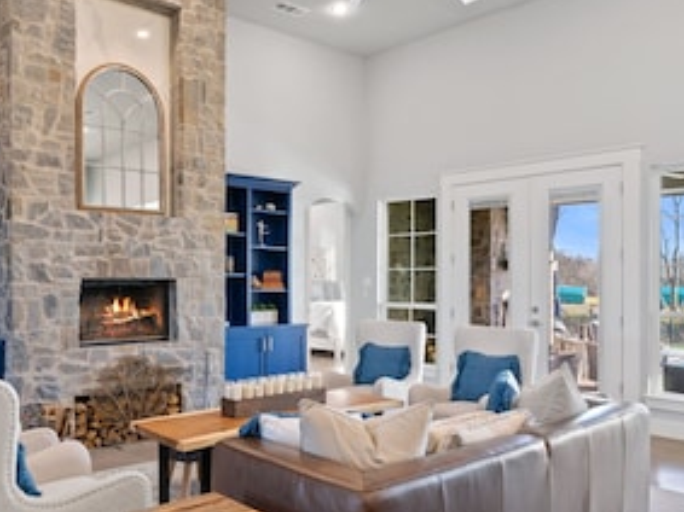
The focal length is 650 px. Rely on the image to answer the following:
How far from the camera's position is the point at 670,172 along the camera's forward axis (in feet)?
19.8

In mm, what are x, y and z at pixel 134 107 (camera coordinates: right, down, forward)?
(-1865, -1307, 5612)

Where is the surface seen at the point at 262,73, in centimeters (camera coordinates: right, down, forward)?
(-94, -204, 730)

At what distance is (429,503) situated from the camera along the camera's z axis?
2.19 metres

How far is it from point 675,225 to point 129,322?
191 inches

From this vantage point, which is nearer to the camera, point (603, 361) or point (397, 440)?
point (397, 440)

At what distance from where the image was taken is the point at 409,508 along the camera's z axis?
2117 mm

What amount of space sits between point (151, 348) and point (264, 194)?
2.40m

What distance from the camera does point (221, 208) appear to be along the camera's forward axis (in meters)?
6.06

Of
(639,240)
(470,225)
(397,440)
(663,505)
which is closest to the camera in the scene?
(397,440)

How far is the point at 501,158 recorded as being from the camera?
7.06 meters

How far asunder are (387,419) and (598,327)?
14.7 feet

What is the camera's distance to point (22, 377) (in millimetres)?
4680

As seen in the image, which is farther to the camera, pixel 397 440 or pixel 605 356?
pixel 605 356

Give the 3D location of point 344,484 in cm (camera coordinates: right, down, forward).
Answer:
(0, 74, 209)

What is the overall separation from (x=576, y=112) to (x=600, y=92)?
10.3 inches

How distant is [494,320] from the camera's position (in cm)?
708

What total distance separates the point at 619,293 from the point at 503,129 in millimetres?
2054

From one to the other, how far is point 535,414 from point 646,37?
437 centimetres

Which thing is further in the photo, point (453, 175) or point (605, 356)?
point (453, 175)

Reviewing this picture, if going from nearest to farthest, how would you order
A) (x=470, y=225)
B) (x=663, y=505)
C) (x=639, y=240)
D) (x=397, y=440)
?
(x=397, y=440) → (x=663, y=505) → (x=639, y=240) → (x=470, y=225)

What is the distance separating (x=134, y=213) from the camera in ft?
17.9

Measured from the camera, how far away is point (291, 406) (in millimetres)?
3866
